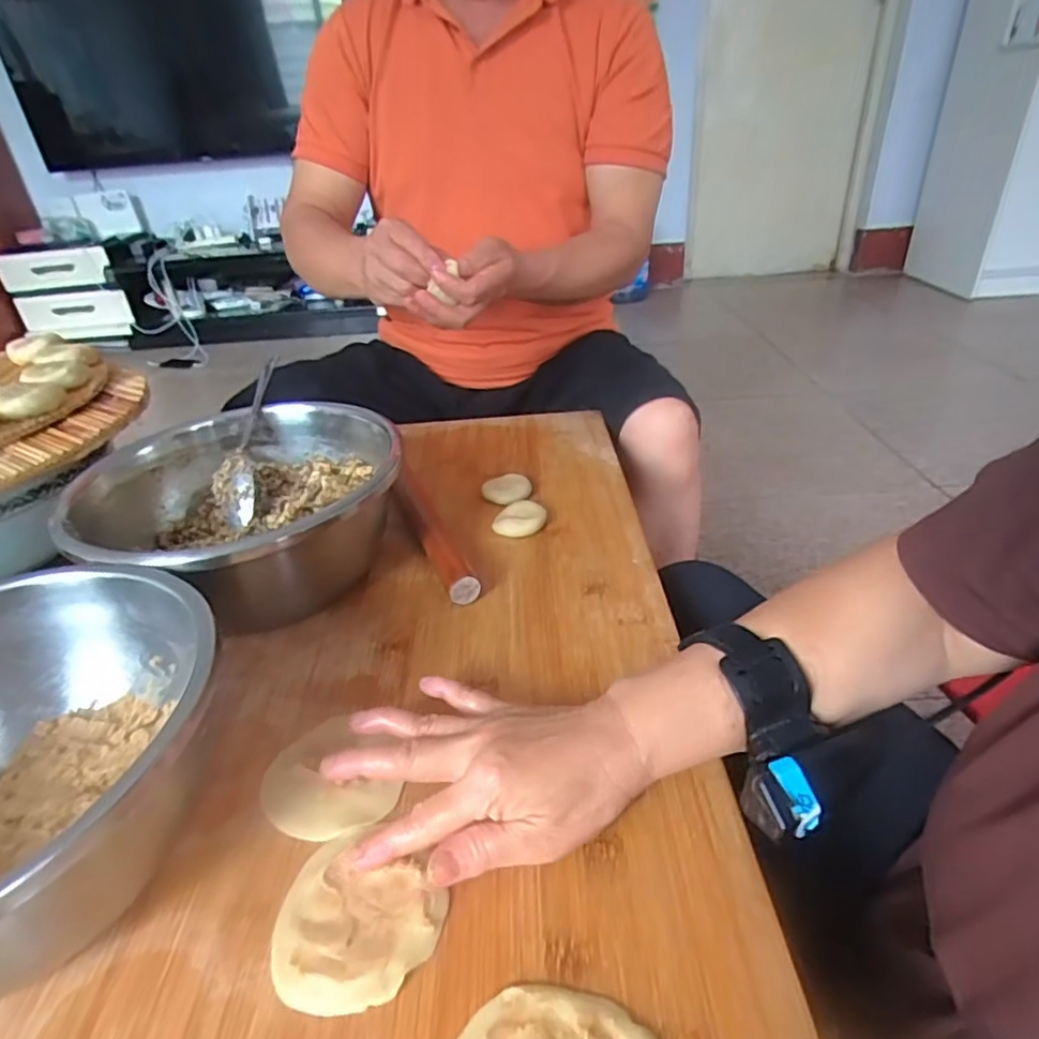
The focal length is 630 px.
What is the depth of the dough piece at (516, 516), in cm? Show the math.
Endpoints: (492, 522), (546, 521)
True size: about 4.9 cm
Size in the image = sqrt((546 - 492)^2 + (522 - 521)^2) = 54 px
Depth = focal length * true size / size in the image = 630 * 4.9 / 54 = 57.2 cm
